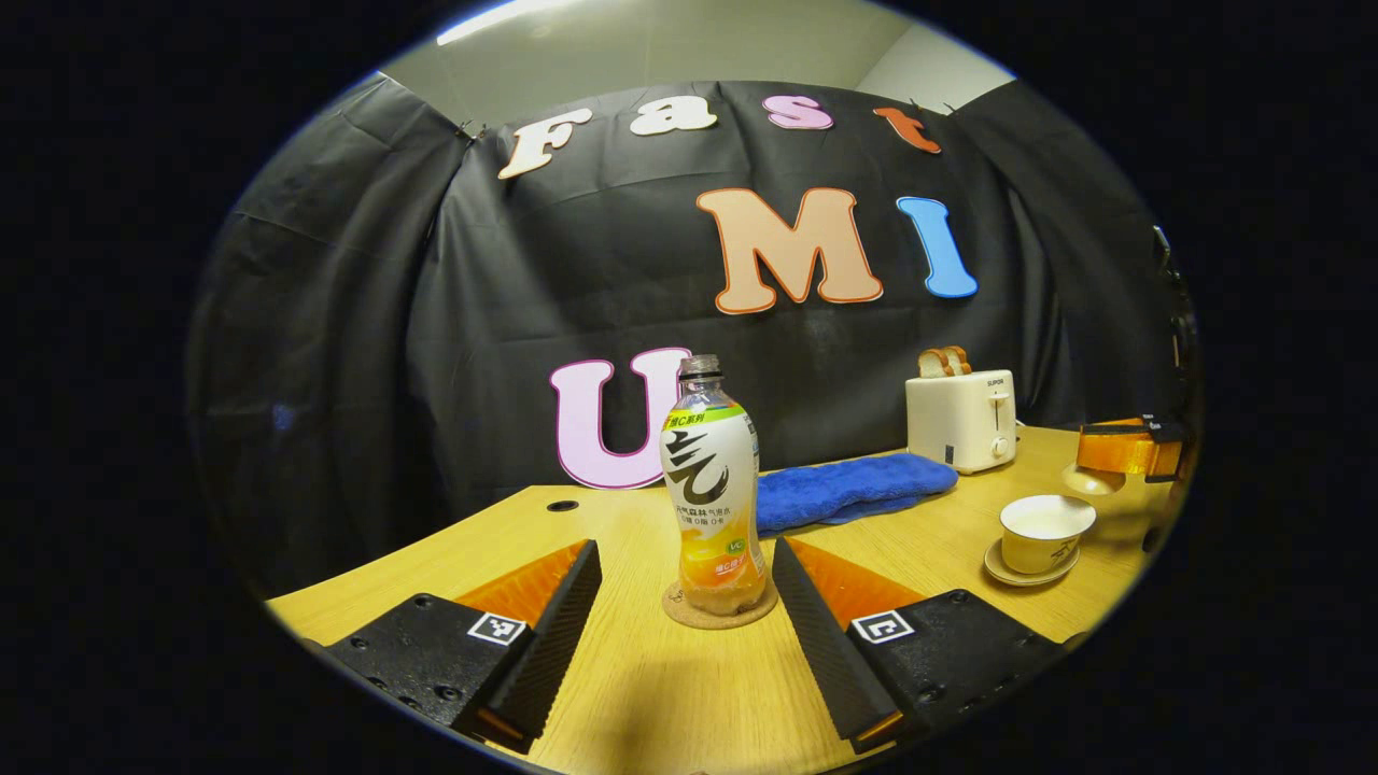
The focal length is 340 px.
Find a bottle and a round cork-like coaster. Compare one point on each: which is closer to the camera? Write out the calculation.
Bottle: pixel (711, 450), depth ≈ 18.7 cm
Round cork-like coaster: pixel (682, 611), depth ≈ 22.0 cm
Depths: 18.7 < 22.0
Closer: bottle
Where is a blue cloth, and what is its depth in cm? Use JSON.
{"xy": [844, 491], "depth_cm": 37.1}
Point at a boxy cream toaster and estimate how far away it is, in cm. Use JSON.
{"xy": [959, 407], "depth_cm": 41.0}
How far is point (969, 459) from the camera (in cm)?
39.5
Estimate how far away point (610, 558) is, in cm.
34.1
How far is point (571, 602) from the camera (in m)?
0.097
